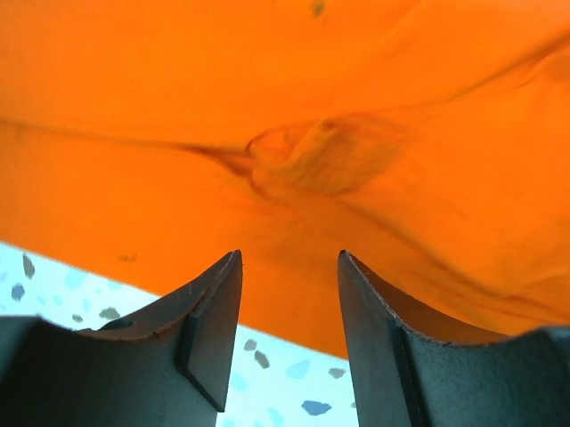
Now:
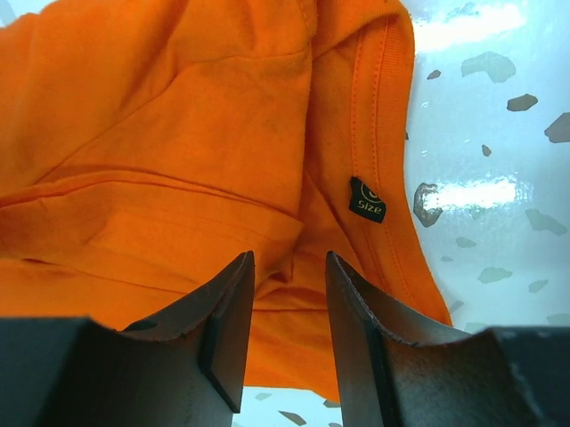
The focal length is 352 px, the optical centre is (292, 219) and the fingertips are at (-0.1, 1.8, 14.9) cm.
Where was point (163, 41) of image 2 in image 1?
[546, 52]
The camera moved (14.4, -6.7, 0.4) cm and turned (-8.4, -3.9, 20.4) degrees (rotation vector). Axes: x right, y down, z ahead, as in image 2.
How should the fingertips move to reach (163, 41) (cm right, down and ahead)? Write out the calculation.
In image 1: (546, 52)
Lens distortion: small
Corrected for the turn = (546, 52) rotated by (8.4, 3.9, -20.4) degrees = (517, -126)
Parallax in x = 517 - 163 = 354 px
Pixels from centre = 517 - 292 = 225 px
Depth = (focal length · move right - pixels from centre · move ahead) / parallax = (352 · 14.4 - 225 · 0.4) / 354 = (5068.8 - 90) / 354 = 4978.8 / 354 = 14.1 cm
Right of the camera = (x - centre x) · depth / focal length = (163 - 292) · 14.1 / 352 = -5.2 cm
Down from the camera = (y - centre y) · depth / focal length = (41 - 219) · 14.1 / 352 = -7.1 cm
From the fingertips = (right, down, depth) - fingertips = (-5.2, -7.1, 14.1) - (-0.1, 1.8, 14.9) = (-5.1, -8.9, -0.8) cm
Would closing now pinch that exact spot? no
